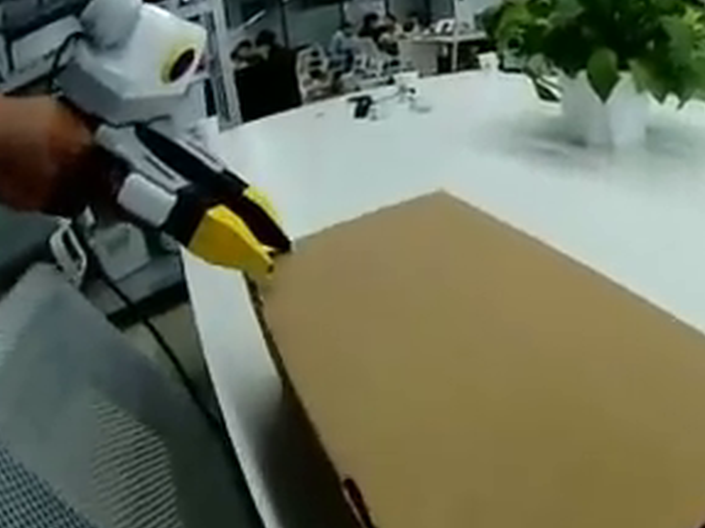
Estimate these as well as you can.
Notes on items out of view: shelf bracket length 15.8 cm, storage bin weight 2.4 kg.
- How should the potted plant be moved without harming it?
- Hold it firmly by the pot rather than the leaves, and keep it upright so that nothing spills out.
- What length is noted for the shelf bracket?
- The shelf bracket's length is noted as 15.8 cm.
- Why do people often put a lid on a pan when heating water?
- A lid keeps heat and steam in, so the water boils sooner and uses less energy.
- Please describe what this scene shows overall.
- A gripper with yellow-tipped jaws is at the edge of a flat brown cardboard box on a white table. There is a leafy plant in a white pot on the table and a grey mesh chair beside it. People can be seen sitting in the background of what looks like an office.
- Checking: how far is the box at pixel (519, 421) from my camera right now? Answer in a sentence.
- Measured from the camera, the box at pixel (519, 421) is 157 mm away.
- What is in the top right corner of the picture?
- It is a green leafy plant in a white pot.
- How far into the scene is pixel (453, 507), counting from the camera? Answer in a sentence.
- From the lens, pixel (453, 507) is about 135 mm away.
